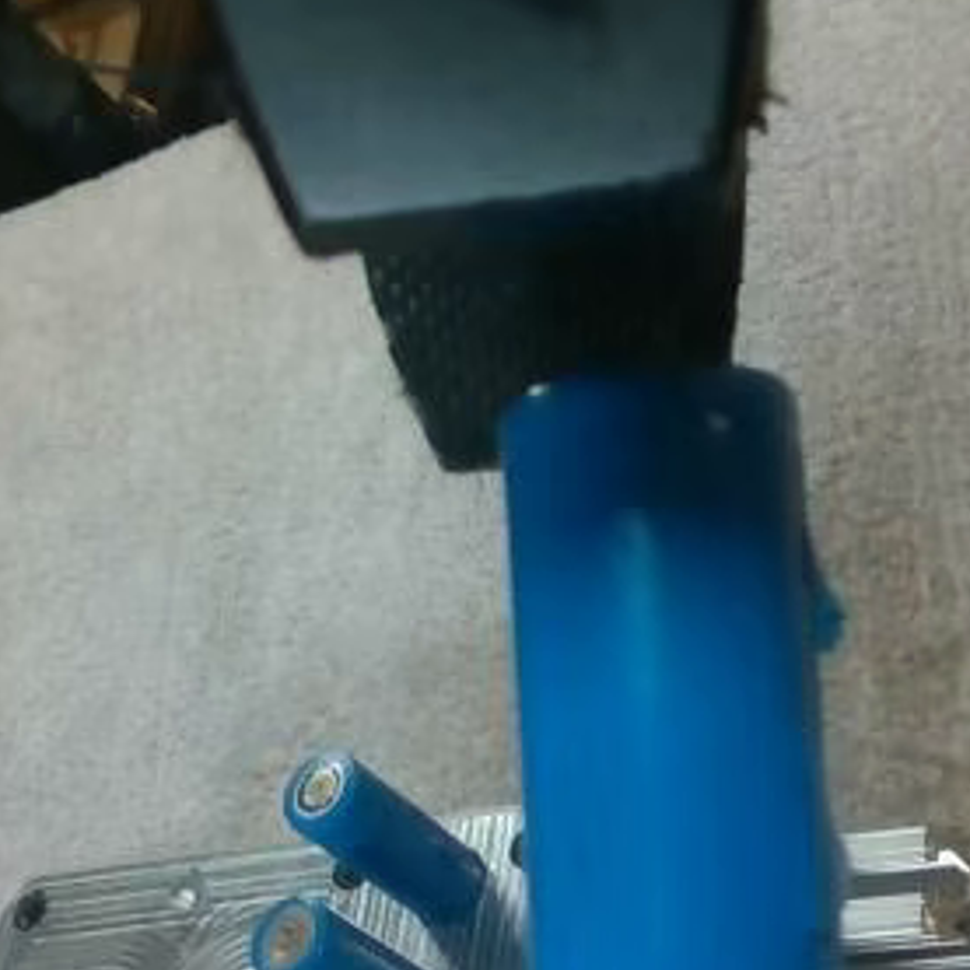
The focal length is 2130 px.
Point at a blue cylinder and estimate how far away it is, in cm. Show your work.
Position in the image: (667, 677)
Endpoints: (534, 958), (831, 940)
Size in the image = sqrt((831 - 534)**2 + (958 - 940)**2) = 298 px
True size ~ 1.4 cm
Depth = focal length * true size / size in the image = 2130 * 1.4 / 298 = 10.0 cm
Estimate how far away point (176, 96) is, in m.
2.068
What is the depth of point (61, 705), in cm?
63.2
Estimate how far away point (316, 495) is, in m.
0.619
